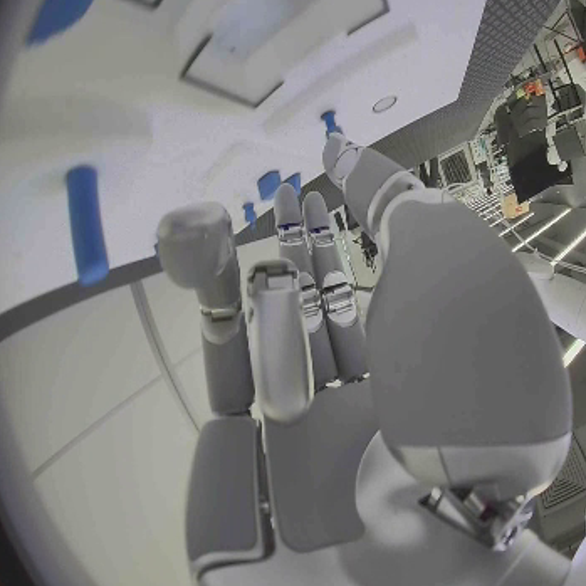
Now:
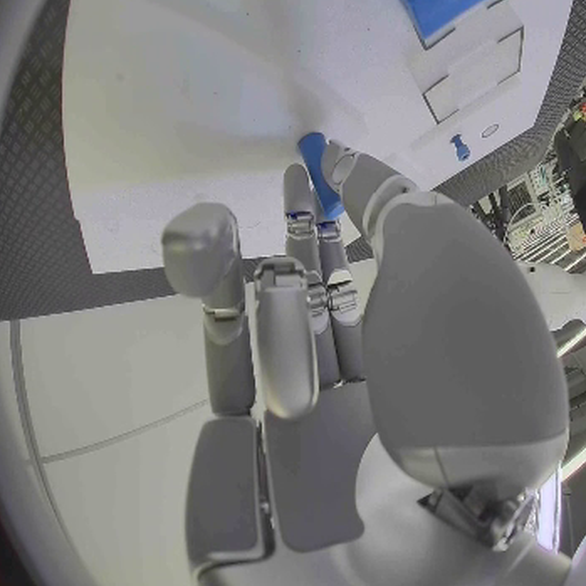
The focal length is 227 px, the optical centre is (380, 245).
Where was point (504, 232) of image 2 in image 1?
hidden
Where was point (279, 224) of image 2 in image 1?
[135, 232]
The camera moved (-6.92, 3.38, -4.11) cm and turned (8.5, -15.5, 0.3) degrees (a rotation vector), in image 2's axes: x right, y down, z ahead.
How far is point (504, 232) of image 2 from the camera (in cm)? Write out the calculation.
Match in image 1: hidden, so can't triangulate
Estimated depth ~ 74.8 cm
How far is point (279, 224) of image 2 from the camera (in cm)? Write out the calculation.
Match in image 1: (135, 232)
Lens distortion: too large to triangulate
Estimated depth ~ 22.6 cm
